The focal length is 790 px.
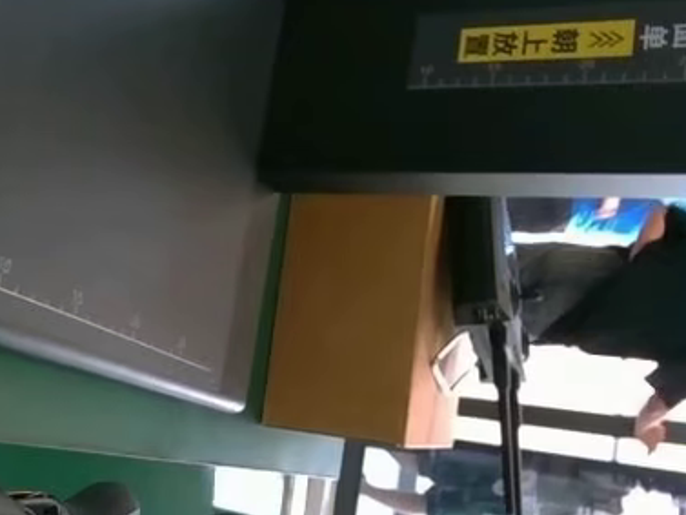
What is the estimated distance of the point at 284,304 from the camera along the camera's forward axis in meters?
0.637

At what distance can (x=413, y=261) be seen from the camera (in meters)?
0.612

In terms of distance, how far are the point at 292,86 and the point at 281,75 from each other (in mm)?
12

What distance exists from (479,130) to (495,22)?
0.219 feet

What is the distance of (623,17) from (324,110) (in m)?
0.174

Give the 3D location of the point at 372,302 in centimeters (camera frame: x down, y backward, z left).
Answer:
(3.6, -61.5, -2.0)

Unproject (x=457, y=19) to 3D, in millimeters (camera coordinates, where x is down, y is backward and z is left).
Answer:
(-142, -502, -66)

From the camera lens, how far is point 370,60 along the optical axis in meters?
0.513

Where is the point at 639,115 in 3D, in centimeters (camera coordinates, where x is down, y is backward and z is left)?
(-7.4, -45.4, -15.5)

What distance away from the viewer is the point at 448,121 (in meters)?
0.486

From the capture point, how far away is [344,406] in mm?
605

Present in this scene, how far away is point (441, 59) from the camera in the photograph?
49.9 cm

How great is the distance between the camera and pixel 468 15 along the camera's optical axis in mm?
501

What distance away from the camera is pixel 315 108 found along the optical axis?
1.695 feet

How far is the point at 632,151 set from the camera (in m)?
0.450
